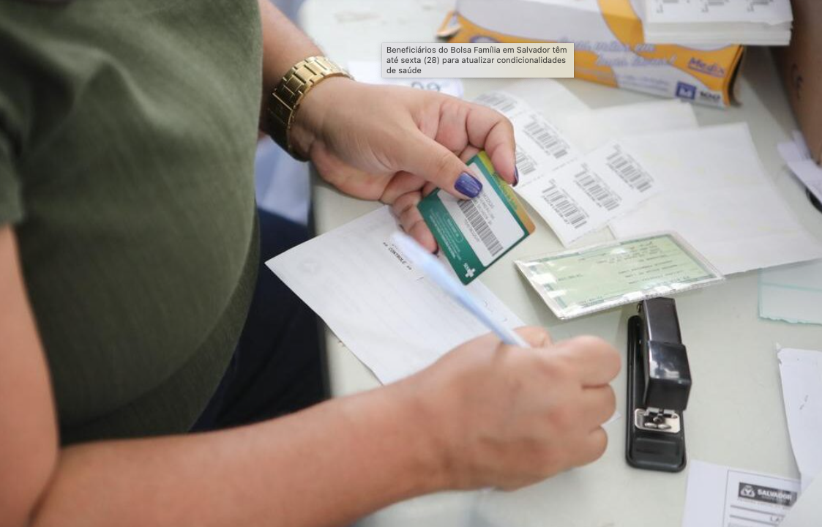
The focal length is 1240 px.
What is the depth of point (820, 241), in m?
0.84
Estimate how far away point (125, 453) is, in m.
0.64
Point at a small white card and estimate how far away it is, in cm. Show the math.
Location: (735, 497)
Edges: (687, 495), (796, 499)
Apparent size = sqrt((796 - 687)^2 + (499 - 495)^2) = 109 px
True size: about 6.2 cm
Distance from the camera = focal length * true size / apparent size = 1240 * 6.2 / 109 = 70.5 cm
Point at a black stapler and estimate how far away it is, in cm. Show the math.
Location: (656, 389)
Edges: (656, 298), (656, 469)
Apparent size = 469 - 298 = 171 px
True size: about 9.9 cm
Distance from the camera = focal length * true size / apparent size = 1240 * 9.9 / 171 = 71.8 cm
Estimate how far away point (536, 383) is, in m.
0.67
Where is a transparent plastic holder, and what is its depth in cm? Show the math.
Location: (616, 273)
Edges: (531, 285), (710, 263)
Apparent size = sqrt((710 - 531)^2 + (285 - 263)^2) = 180 px
True size: about 11.5 cm
Distance from the camera = focal length * true size / apparent size = 1240 * 11.5 / 180 = 79.2 cm
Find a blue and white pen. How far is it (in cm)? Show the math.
Location: (454, 288)
Edges: (394, 233), (529, 347)
Apparent size = sqrt((529 - 394)^2 + (347 - 233)^2) = 177 px
True size: about 9.1 cm
Distance from the camera = focal length * true size / apparent size = 1240 * 9.1 / 177 = 63.8 cm
